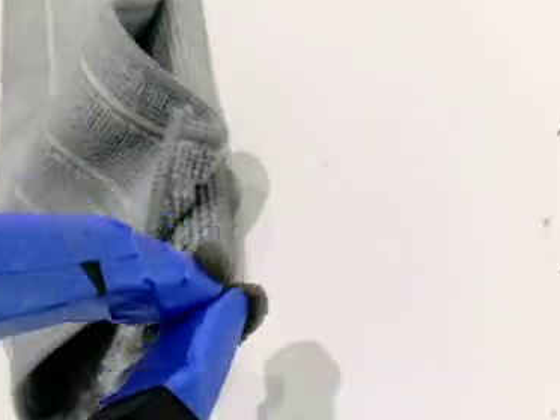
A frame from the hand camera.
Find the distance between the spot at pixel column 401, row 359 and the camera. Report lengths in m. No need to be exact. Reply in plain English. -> Roughly 0.13m from the viewpoint.
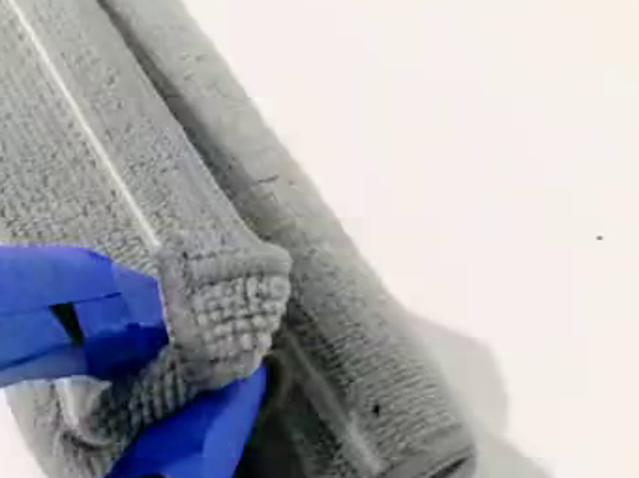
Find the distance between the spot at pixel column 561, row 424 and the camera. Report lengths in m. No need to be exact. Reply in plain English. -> Roughly 0.15m from the viewpoint.
